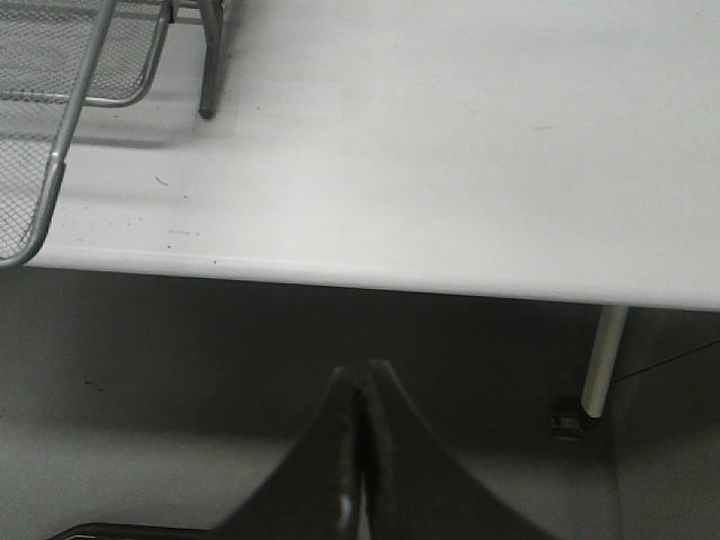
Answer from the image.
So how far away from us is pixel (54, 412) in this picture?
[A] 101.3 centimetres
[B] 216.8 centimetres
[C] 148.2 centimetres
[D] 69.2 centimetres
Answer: [A] 101.3 centimetres
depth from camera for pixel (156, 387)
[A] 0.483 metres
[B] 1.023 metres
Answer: [B] 1.023 metres
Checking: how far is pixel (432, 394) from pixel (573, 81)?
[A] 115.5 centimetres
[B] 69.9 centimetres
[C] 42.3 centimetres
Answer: [B] 69.9 centimetres
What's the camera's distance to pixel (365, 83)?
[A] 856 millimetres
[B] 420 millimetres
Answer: [B] 420 millimetres
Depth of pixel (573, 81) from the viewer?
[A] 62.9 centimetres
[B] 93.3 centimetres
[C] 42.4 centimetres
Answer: [C] 42.4 centimetres
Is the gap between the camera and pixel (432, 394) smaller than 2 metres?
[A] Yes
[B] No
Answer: [A] Yes
